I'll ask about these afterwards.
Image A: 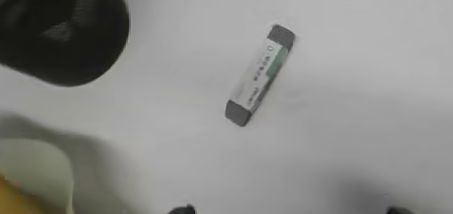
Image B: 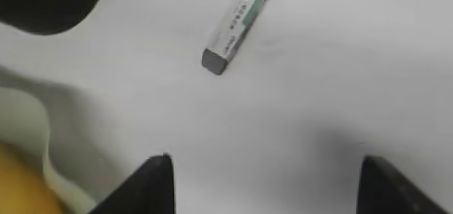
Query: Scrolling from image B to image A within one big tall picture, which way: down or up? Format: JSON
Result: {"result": "up"}
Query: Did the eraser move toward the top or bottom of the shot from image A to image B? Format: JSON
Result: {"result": "top"}
